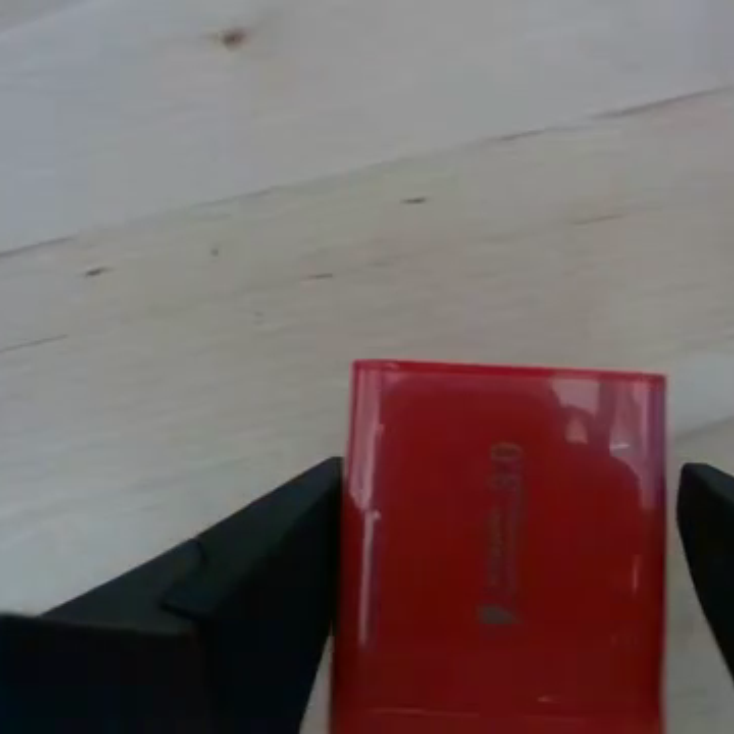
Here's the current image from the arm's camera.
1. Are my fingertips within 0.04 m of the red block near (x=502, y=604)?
yes
